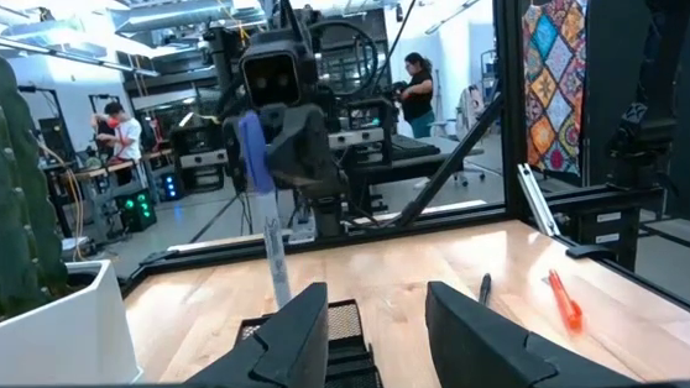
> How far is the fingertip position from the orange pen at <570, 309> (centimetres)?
about 40.9 centimetres
